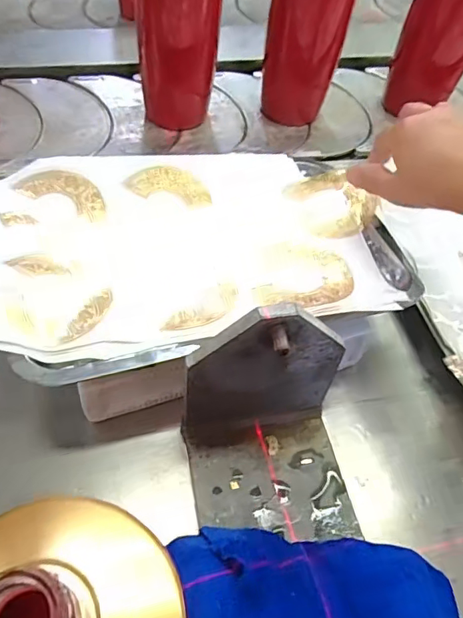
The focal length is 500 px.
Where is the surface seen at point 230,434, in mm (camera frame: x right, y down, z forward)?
(-1, 88, 354)

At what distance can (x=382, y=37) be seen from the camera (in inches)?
26.15

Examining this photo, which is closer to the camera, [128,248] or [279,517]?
[279,517]

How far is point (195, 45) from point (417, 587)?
488 millimetres

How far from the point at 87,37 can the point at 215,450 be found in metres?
0.546

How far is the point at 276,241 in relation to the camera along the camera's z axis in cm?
42.2

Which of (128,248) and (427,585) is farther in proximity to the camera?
(128,248)

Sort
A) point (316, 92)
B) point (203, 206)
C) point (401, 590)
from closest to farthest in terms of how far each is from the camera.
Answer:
point (401, 590), point (203, 206), point (316, 92)

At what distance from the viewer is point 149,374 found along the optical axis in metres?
0.338

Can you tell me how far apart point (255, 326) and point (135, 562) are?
0.145 m

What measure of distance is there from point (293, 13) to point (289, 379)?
14.86 inches

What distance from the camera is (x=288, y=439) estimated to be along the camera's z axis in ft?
1.162

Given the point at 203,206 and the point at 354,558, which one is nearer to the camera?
the point at 354,558

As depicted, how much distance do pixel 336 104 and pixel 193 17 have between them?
216mm

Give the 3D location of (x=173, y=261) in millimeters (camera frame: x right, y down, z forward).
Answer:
(-47, -38, 396)

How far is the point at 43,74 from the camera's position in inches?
22.65

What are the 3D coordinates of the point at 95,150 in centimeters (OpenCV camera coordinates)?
(-14.7, -17.1, 52.4)

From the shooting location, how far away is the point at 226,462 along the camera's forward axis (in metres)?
0.341

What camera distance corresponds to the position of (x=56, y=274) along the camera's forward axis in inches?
14.31

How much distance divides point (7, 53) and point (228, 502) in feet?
1.922

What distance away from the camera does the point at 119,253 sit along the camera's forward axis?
393 mm

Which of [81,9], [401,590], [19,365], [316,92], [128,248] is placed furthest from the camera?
[81,9]

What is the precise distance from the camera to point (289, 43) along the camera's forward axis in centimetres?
51.6
